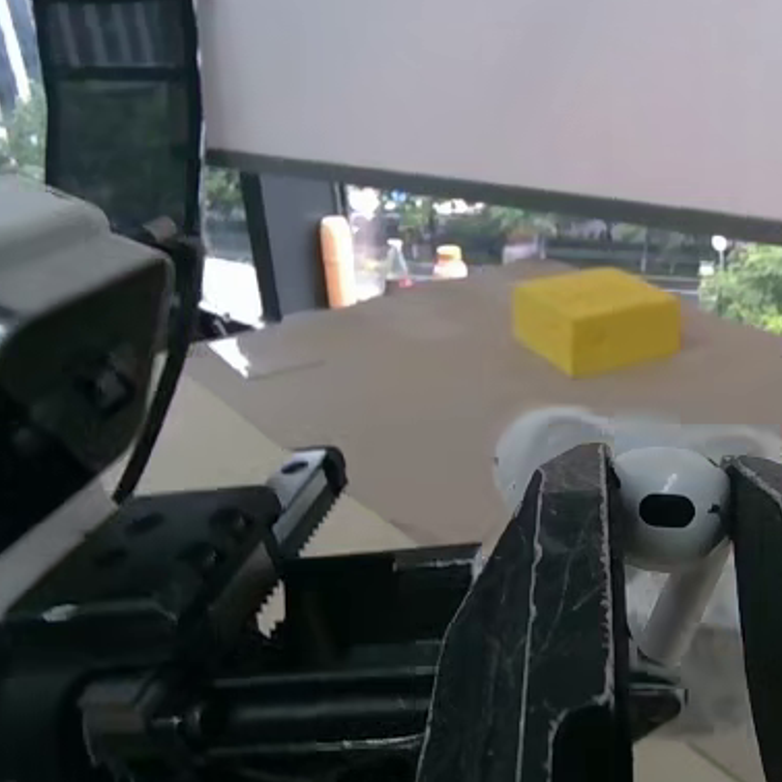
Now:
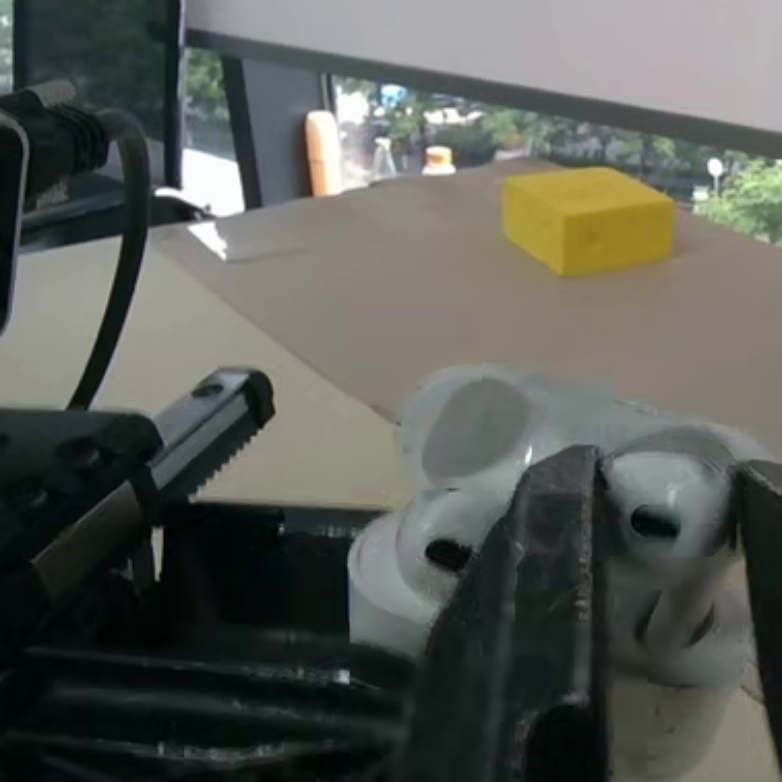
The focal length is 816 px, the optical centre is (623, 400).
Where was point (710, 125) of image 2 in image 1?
[711, 216]
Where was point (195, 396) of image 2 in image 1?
moved
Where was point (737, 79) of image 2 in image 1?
[734, 171]
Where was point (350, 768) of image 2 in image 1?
on the gripper
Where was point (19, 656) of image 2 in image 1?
on the gripper
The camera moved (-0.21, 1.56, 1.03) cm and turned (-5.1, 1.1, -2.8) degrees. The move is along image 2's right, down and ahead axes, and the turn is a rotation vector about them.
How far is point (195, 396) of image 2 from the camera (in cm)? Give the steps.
Match in image 1: it moved, so can't triangulate
Depth ≈ 15.5 cm
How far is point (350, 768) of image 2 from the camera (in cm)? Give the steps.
Match in image 1: it moves with the camera, so can't triangulate
Depth ≈ 9.1 cm
